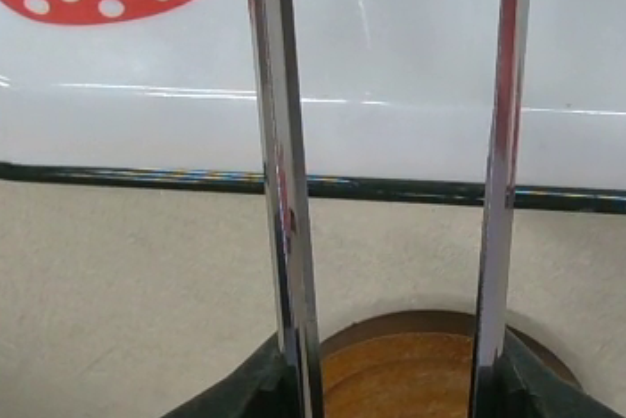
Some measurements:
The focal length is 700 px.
Quick one: fingertip distance to the strawberry tray at column 32, row 9 (cm)? Answer in JSON.

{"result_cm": 12.3}

